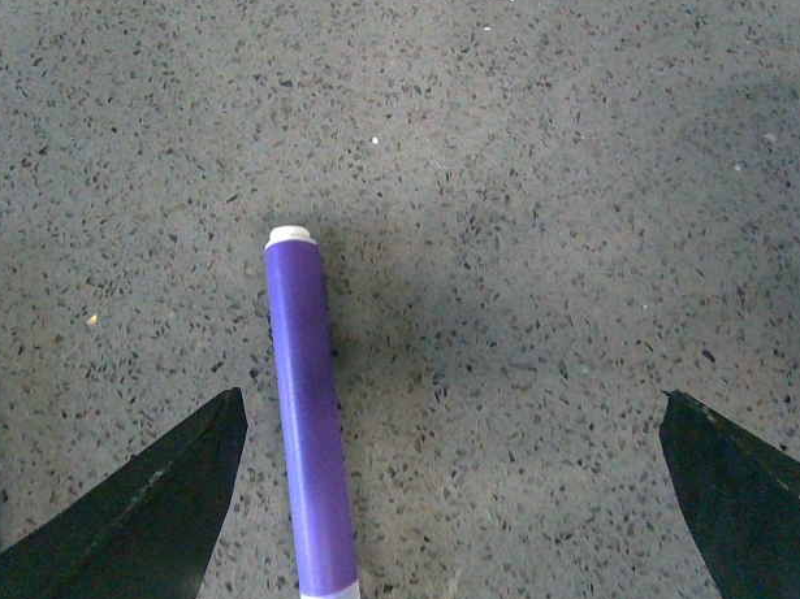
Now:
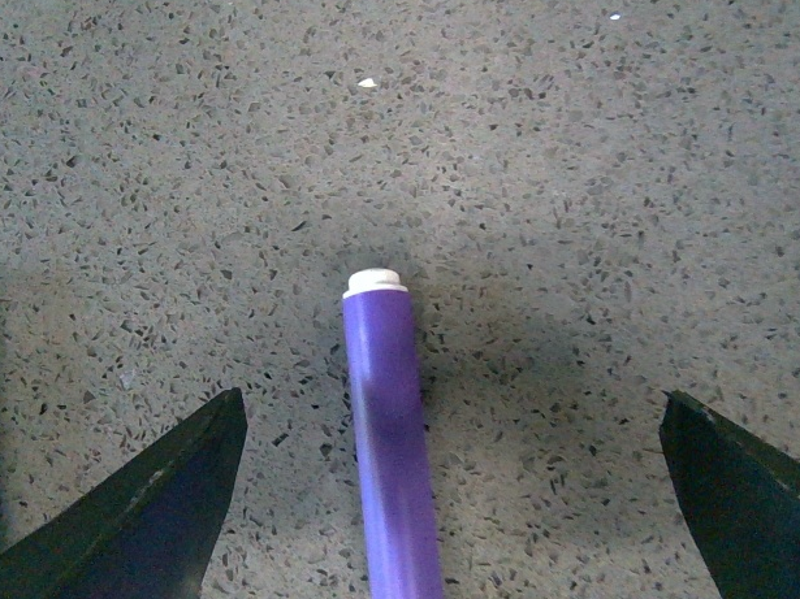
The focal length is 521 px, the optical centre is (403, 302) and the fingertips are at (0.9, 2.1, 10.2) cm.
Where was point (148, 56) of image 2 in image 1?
[107, 65]
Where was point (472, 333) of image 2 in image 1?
[372, 278]
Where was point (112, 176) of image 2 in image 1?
[77, 161]
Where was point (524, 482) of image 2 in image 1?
[414, 394]
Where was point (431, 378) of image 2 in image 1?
[339, 315]
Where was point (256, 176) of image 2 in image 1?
[197, 159]
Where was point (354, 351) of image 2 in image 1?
[273, 290]
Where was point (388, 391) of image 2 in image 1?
[301, 324]
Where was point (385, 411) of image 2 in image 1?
[298, 337]
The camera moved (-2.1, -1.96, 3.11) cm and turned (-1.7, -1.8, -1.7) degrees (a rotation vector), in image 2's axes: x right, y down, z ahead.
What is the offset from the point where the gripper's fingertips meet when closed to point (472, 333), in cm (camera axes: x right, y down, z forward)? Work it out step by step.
Match in image 1: (372, 278)
Lens distortion: small
With the camera's turn undone = (372, 278) rotated by (1.7, 1.8, 1.7) degrees = (389, 262)
Parallax in x = 389 - 472 = -83 px
Pixels from centre = 389 - 403 = -14 px
Depth = (focal length × move right - pixels from centre × move ahead) / parallax = (521 × (-2.1) - (-14) × 3.11) / (-83) = (-1094.1 - (-43.54)) / (-83) = -1050.56 / (-83) = 12.7 cm
Right of the camera = (x - centre x) × depth / focal length = (472 - 403) × 12.7 / 521 = 1.7 cm
Down from the camera = (y - centre y) × depth / focal length = (333 - 302) × 12.7 / 521 = 0.8 cm
Offset = (right, down, depth) - fingertips = (1.7, 0.8, 12.7) - (0.9, 2.1, 10.2) = (0.8, -1.3, 2.5) cm
Would closing now pinch that exact spot? no
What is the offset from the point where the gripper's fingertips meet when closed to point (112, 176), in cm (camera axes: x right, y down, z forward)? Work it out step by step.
Match in image 1: (77, 161)
Lens distortion: small
With the camera's turn undone = (77, 161) rotated by (1.7, 1.8, 1.7) degrees = (101, 138)
Parallax in y = 138 - 176 = -38 px
Pixels from centre = 138 - 302 = -164 px
Depth = (focal length × move down - pixels from centre × move ahead) / parallax = (521 × (-1.96) - (-164) × 3.11) / (-38) = (-1021.16 - (-510.04)) / (-38) = -511.12 / (-38) = 13.5 cm
Right of the camera = (x - centre x) × depth / focal length = (112 - 403) × 13.5 / 521 = -7.5 cm
Down from the camera = (y - centre y) × depth / focal length = (176 - 302) × 13.5 / 521 = -3.3 cm
Offset = (right, down, depth) - fingertips = (-7.5, -3.3, 13.5) - (0.9, 2.1, 10.2) = (-8.4, -5.4, 3.3) cm
Would closing now pinch that exact spot? no
